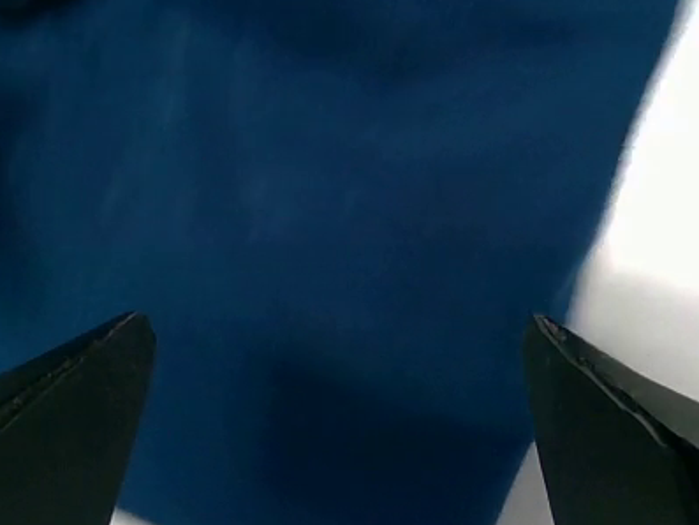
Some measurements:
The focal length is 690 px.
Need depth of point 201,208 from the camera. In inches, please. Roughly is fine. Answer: It's roughly 9 inches from the lens.
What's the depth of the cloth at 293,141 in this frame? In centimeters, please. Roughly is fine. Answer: Roughly 21 centimeters from the viewpoint.
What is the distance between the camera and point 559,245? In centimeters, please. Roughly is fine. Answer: Approximately 19 centimeters.
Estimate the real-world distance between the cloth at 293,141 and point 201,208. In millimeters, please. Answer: I get 37 millimeters.
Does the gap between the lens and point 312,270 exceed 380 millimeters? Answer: No.
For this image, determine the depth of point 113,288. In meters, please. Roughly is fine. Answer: Close to 0.23 meters.
